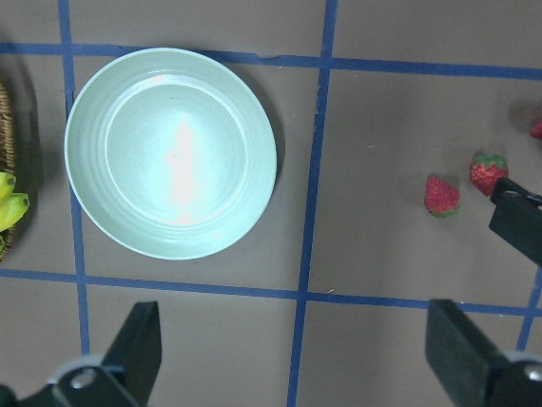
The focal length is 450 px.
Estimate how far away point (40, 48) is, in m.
0.41
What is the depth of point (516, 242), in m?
0.30
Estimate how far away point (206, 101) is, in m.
0.41
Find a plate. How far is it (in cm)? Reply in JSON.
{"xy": [171, 148], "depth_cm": 42.5}
